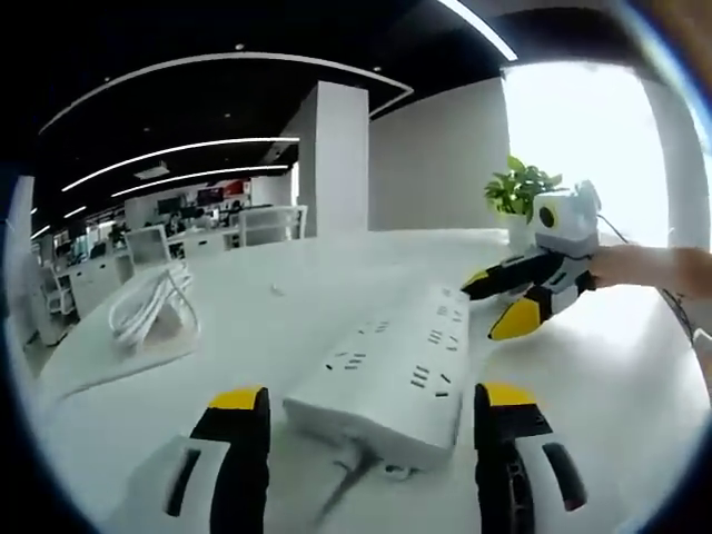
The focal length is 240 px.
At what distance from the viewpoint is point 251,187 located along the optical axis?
15.882 feet

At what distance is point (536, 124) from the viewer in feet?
4.84

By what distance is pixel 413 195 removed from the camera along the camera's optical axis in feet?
10.72

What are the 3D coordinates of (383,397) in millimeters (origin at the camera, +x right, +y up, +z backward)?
(8, -58, -107)

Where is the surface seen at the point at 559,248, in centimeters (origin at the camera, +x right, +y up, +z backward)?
(21.5, 3.6, -19.8)

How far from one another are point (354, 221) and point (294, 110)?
8.085 ft

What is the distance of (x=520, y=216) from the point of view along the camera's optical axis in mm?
718

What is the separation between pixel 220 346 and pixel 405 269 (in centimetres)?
34.3

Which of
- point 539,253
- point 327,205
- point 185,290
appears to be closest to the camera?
point 539,253

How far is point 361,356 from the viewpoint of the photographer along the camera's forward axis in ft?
0.46

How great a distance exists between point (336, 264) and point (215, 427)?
1.428 ft

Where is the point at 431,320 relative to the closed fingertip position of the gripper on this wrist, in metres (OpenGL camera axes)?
(0.054, 0.018, -0.058)

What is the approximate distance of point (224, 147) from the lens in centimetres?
397.2

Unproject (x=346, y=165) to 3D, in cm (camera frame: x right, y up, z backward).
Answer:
(-30.9, 172.7, -321.3)

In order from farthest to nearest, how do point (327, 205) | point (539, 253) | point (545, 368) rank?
point (327, 205) → point (539, 253) → point (545, 368)

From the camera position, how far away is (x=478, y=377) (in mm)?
152

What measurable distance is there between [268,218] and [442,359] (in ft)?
5.20

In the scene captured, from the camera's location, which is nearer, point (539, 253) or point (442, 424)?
point (442, 424)

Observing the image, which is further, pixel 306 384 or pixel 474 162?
pixel 474 162

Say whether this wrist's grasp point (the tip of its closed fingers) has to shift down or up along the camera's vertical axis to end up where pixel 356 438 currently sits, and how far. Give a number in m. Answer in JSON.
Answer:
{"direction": "down", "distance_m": 0.026}

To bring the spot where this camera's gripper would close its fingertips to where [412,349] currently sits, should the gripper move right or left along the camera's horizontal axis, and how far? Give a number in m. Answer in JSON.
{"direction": "right", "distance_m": 0.032}

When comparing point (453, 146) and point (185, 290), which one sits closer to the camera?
point (185, 290)

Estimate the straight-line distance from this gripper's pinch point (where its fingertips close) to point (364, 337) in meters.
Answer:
0.04

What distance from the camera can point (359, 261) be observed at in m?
0.50

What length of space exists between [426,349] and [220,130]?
5316 mm

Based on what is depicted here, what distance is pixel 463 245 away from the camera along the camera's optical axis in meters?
0.73

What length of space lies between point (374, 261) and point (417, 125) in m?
3.34
